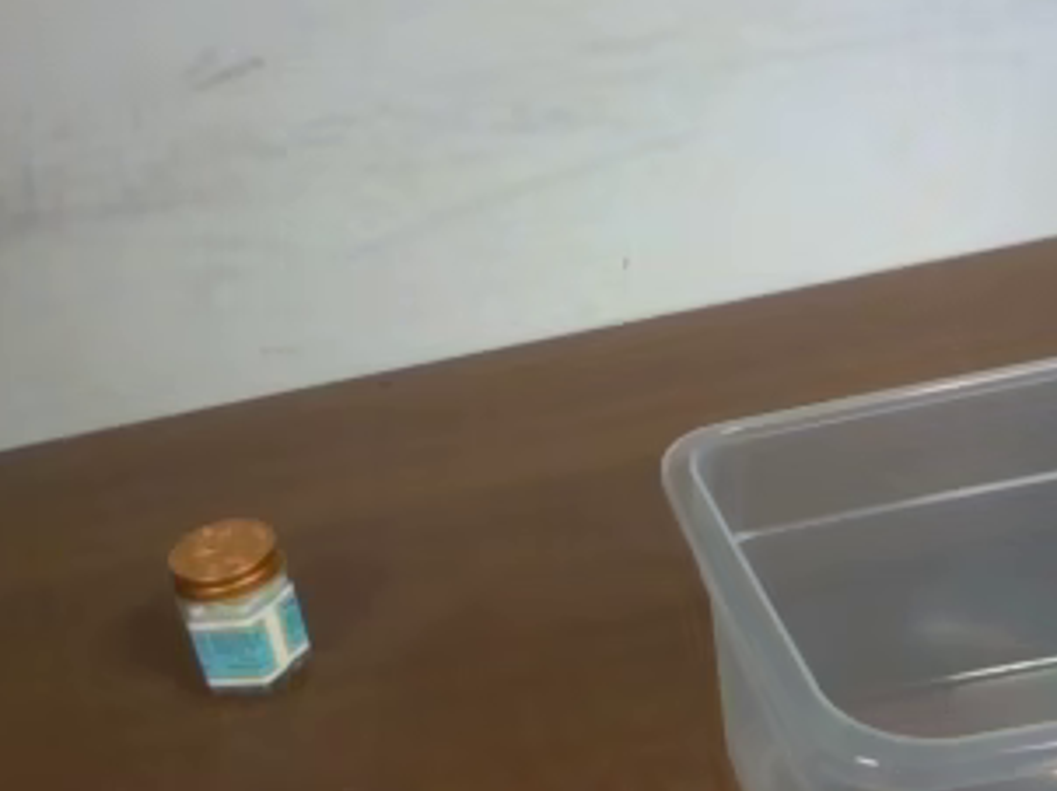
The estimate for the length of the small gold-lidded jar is 6.1 cm.
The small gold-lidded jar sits 38.8 cm from the camera.
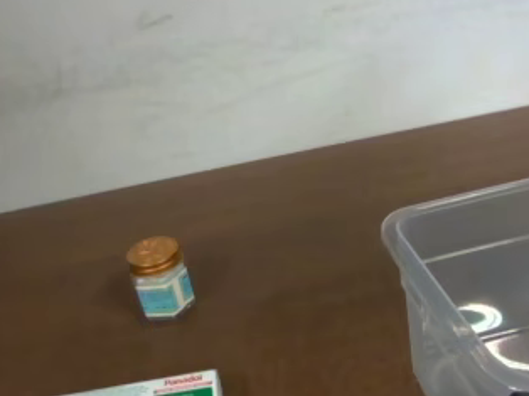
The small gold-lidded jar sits 38.9 cm from the camera.
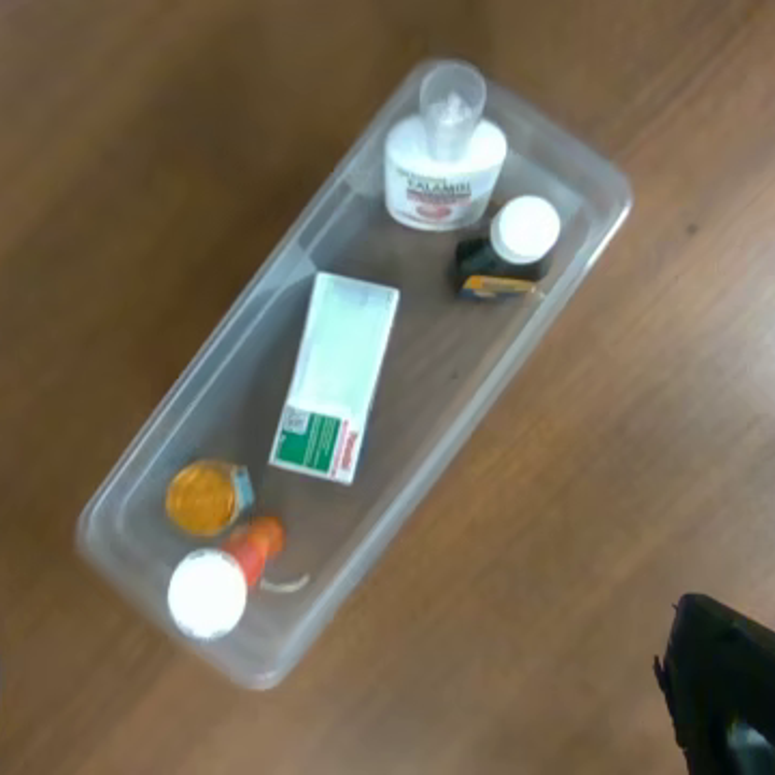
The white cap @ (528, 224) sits 33.2 cm from the camera.
